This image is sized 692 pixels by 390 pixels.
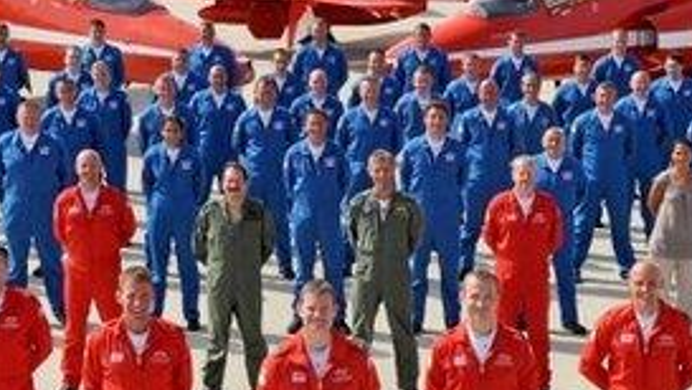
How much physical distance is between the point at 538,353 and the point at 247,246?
1.77 m

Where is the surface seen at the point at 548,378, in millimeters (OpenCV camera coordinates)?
(1169, 1060, 9810)

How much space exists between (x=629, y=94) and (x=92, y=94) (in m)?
4.29

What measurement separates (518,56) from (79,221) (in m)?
5.82

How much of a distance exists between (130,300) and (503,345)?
59.0 inches

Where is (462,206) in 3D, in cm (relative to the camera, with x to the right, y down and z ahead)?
(76, 7, 1113)

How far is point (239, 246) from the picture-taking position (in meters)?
9.31

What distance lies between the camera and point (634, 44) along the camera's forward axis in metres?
17.3

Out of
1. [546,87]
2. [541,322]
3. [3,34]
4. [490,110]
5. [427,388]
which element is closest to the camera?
[427,388]

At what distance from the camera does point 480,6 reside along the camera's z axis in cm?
1713

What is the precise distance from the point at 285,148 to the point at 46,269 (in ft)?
6.51

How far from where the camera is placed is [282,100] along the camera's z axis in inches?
526

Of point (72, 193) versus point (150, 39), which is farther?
point (150, 39)

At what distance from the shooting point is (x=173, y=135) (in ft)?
35.1

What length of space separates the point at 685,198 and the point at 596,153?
6.04 ft

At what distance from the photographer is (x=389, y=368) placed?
1030 cm

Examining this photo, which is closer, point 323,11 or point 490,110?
point 490,110

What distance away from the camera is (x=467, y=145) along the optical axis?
11925mm

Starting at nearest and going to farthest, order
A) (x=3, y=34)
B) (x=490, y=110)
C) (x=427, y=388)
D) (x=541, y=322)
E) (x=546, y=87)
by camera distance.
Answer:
(x=427, y=388) < (x=541, y=322) < (x=490, y=110) < (x=3, y=34) < (x=546, y=87)

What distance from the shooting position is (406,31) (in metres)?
26.7

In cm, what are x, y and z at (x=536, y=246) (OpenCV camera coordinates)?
(106, 29, 947)

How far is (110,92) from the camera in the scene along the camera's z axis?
12892 mm

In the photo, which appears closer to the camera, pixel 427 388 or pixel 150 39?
pixel 427 388
